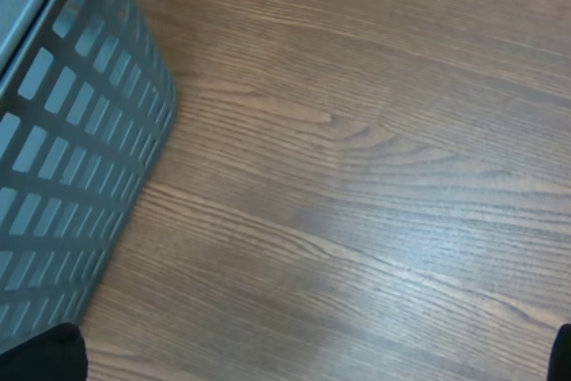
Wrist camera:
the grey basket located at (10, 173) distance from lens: 230 mm
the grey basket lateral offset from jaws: Left by 156 mm
